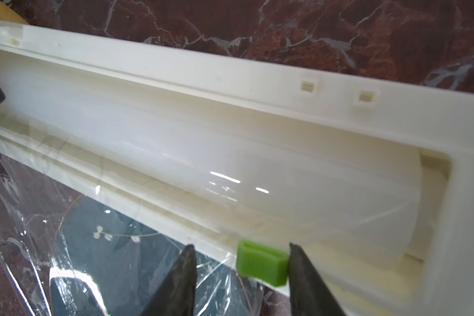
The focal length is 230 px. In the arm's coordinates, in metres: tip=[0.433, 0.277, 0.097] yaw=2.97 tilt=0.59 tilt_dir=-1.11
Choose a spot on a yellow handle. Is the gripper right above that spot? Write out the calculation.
Yellow handle: pixel (0, 12)
Spot straight below the gripper: (241, 254)
Error right in the image ≈ -0.307 m
Error up in the image ≈ 0.167 m
Image right, in the arm's axes = (cos(yaw), sin(yaw)) = (cos(2.97), sin(2.97)) = (-0.985, 0.171)
Image up, in the arm's axes = (-sin(yaw), cos(yaw)) = (-0.171, -0.985)
Move = error right × image right + error up × image up = -0.307 × (-0.985, 0.171) + 0.167 × (-0.171, -0.985) = (0.274, -0.217) m
Target = tip + move = (0.433, 0.277) + (0.274, -0.217) = (0.707, 0.060) m
Distance to move = √(0.274² + (-0.217)²) = 0.350 m
Lined up (within 0.02 m)? 0.350 ≥ 0.02, so no
